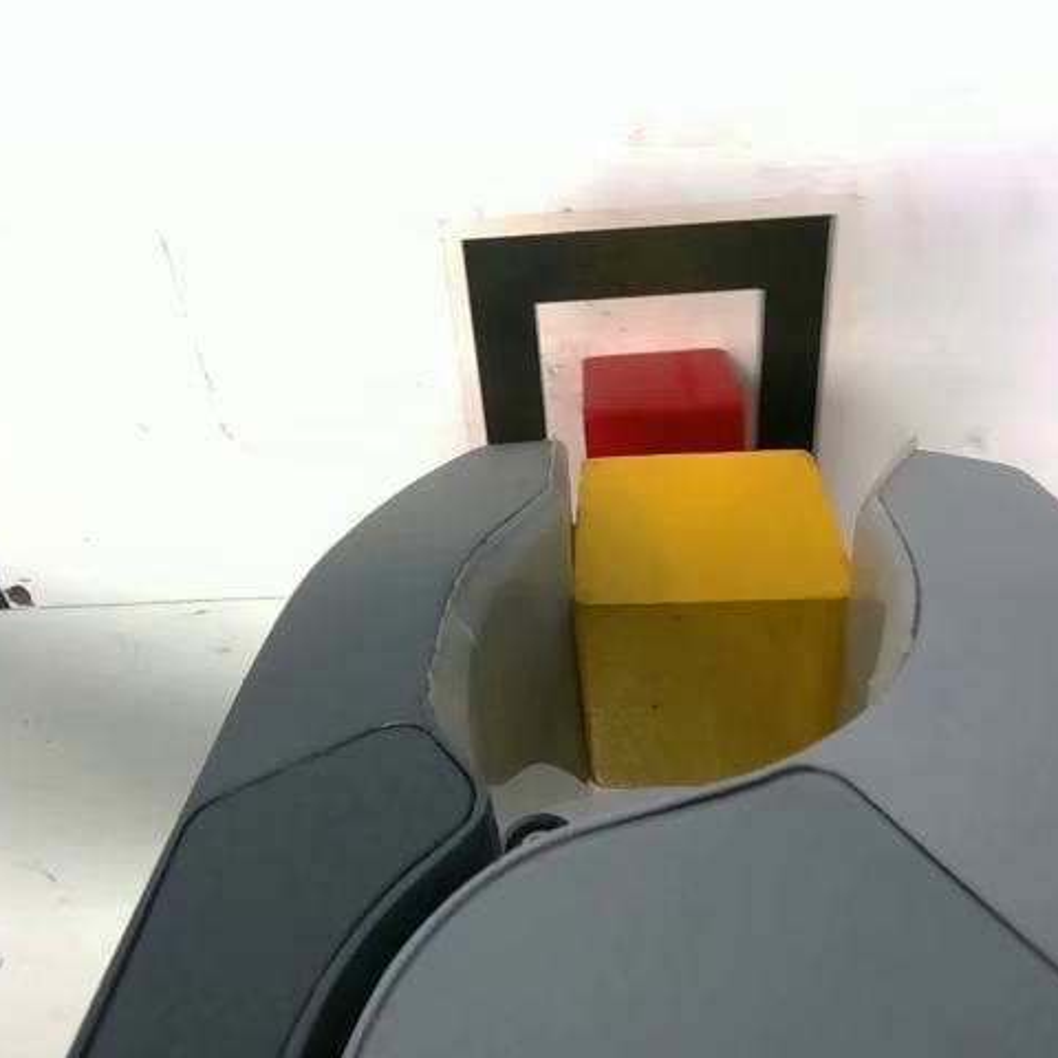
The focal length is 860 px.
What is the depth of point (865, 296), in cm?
23.4
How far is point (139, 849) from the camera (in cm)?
35.1
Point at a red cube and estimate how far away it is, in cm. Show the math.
Location: (664, 404)
Edge pixels: (582, 406), (745, 399)
Apparent size = sqrt((745 - 582)**2 + (406 - 399)**2) = 163 px
Physical size ~ 4.0 cm
Depth = focal length * physical size / apparent size = 860 * 4.0 / 163 = 21.1 cm
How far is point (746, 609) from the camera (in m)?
0.114
